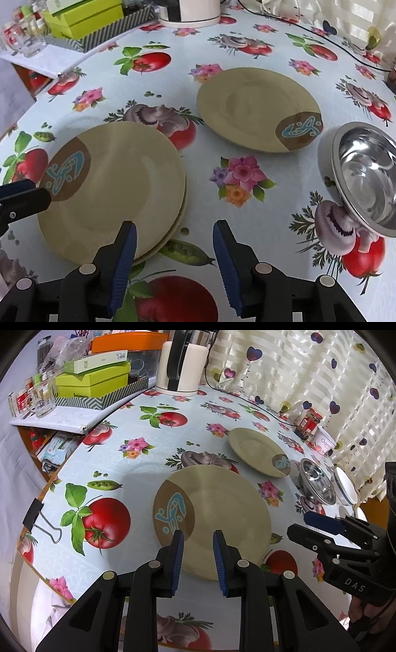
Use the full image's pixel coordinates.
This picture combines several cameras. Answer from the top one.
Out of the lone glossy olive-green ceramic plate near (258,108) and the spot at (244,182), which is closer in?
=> The spot at (244,182)
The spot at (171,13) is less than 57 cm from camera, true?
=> Yes
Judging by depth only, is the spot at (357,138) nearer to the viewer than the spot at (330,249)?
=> No
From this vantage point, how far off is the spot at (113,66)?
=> 33.8 cm
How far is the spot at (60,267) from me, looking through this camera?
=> 15.6 cm
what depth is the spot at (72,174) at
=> 19.6 cm
